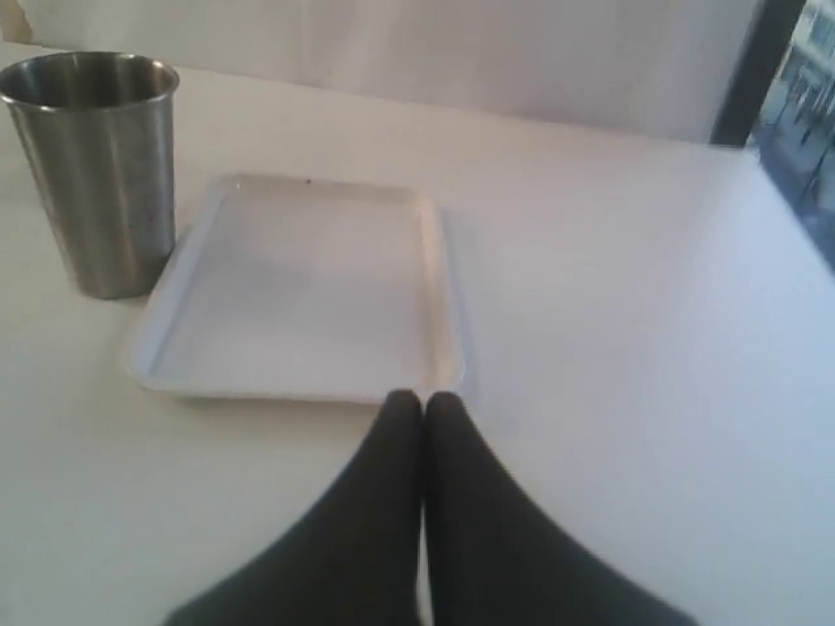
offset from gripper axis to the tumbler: 6.3 inches to the left and 0.5 inches up
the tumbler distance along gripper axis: 9.1 inches
